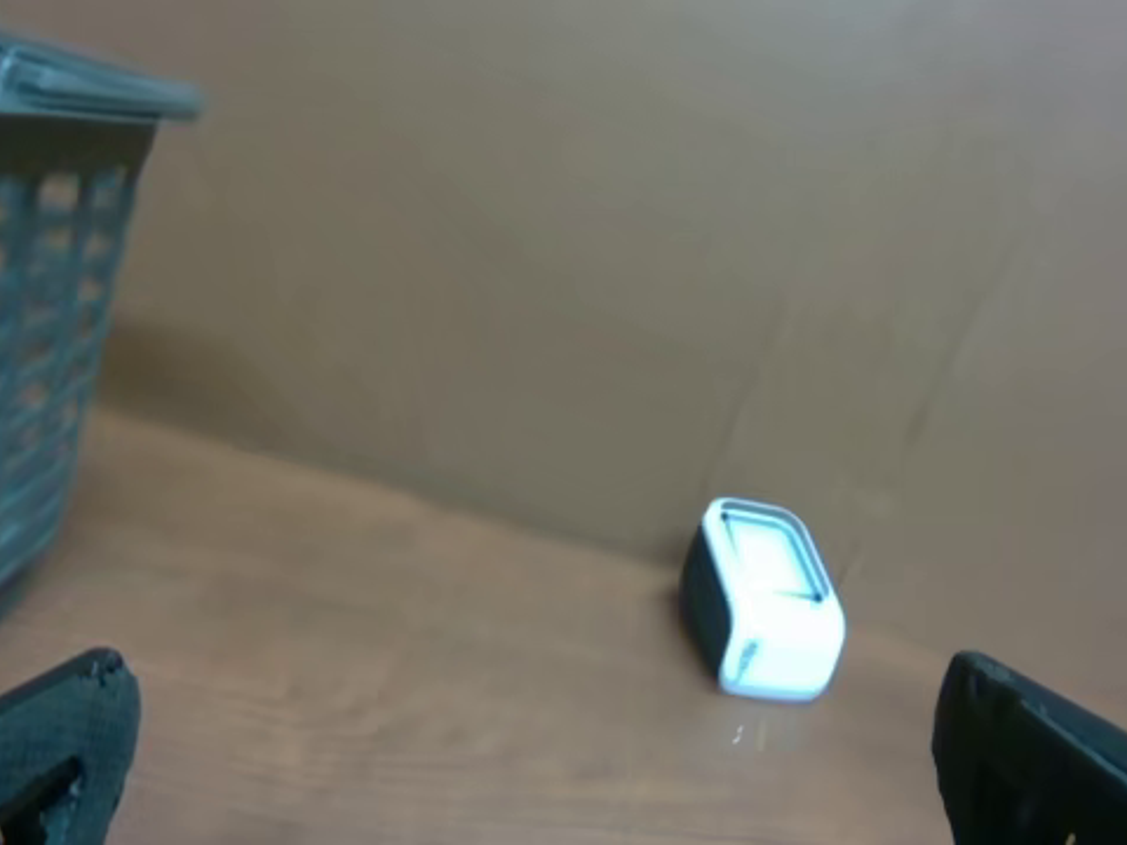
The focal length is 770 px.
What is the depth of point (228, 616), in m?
0.45
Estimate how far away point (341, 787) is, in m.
0.36
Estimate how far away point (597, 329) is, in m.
0.61
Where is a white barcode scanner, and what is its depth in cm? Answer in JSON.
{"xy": [759, 606], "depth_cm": 51.6}
